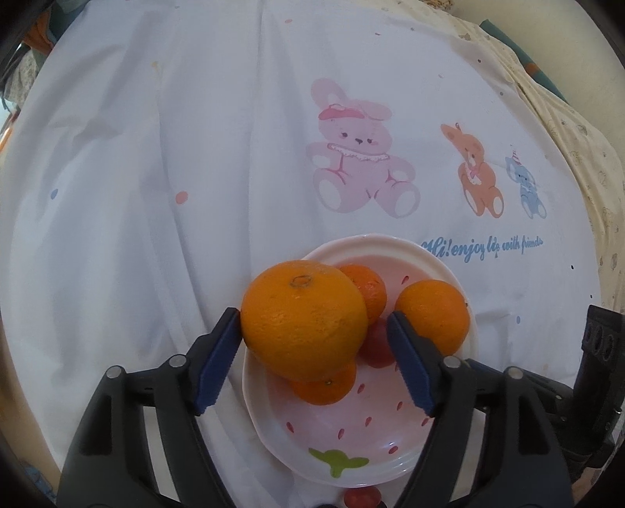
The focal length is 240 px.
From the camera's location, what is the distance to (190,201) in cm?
15.1

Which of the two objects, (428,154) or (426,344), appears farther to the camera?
(428,154)

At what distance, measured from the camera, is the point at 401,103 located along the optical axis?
24.2cm

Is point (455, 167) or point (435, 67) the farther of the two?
point (435, 67)

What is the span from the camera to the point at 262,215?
0.548 ft

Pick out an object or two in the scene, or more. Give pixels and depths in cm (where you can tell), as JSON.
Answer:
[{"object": "pink strawberry-print bowl", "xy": [390, 441], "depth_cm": 14.5}, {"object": "red fruit", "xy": [375, 346], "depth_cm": 15.2}, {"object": "white tablecloth", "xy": [195, 176], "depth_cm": 15.6}, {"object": "pink bunny", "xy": [359, 172], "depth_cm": 20.5}, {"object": "small mandarin", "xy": [324, 385]}, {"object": "big orange", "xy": [302, 320], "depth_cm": 9.5}]

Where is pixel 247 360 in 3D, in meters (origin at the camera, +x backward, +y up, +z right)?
(-0.126, -0.064, -0.038)

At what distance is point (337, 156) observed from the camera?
20.3cm

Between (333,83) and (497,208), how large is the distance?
0.26 metres

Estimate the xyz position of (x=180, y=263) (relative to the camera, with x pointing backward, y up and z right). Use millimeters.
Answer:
(-138, -8, -86)

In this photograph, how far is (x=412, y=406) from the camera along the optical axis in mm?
165

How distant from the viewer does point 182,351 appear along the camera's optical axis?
124mm

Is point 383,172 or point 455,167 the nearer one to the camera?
point 383,172

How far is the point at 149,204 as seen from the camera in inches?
5.35

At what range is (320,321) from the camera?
0.10 m

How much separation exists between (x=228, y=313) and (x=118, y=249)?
93 mm

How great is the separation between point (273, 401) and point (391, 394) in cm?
10.0

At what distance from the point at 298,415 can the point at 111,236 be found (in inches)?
6.95
